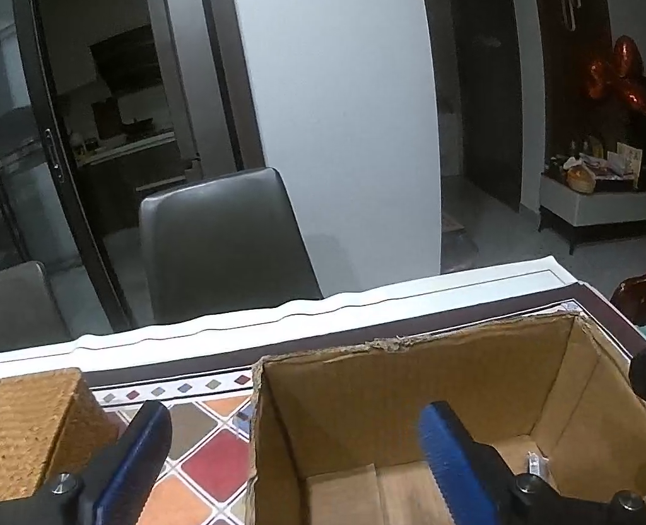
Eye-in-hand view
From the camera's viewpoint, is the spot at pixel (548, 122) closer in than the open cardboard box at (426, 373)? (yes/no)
no
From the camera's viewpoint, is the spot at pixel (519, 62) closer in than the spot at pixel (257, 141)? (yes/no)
no
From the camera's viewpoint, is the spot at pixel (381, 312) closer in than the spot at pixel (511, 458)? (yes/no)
no
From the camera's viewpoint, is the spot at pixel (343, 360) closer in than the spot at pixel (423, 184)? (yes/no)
yes
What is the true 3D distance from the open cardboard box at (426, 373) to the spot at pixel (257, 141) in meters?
1.077 m
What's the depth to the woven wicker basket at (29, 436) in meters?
0.253 m
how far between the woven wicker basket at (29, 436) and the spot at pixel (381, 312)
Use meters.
0.452 m
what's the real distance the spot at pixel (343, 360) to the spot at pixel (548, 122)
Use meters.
2.452 m
